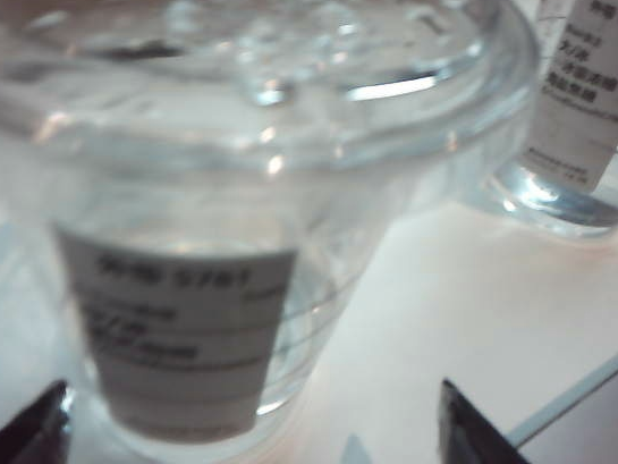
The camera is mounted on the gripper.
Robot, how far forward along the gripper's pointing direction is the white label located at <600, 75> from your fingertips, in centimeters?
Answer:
Around 10.5 centimeters
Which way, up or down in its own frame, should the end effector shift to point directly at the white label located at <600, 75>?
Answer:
Up
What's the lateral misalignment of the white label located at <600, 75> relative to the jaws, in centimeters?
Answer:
Right: 10.6 centimeters
